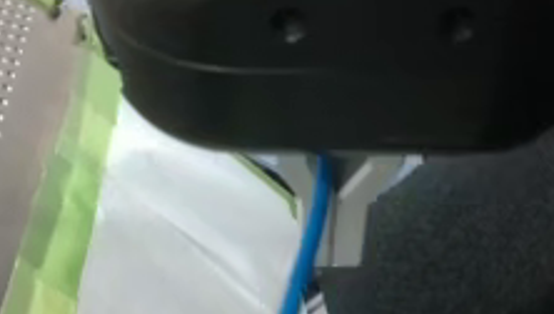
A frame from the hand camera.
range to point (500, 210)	68.2 centimeters
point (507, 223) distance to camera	67.1 centimeters
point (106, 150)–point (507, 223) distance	35.4 centimeters
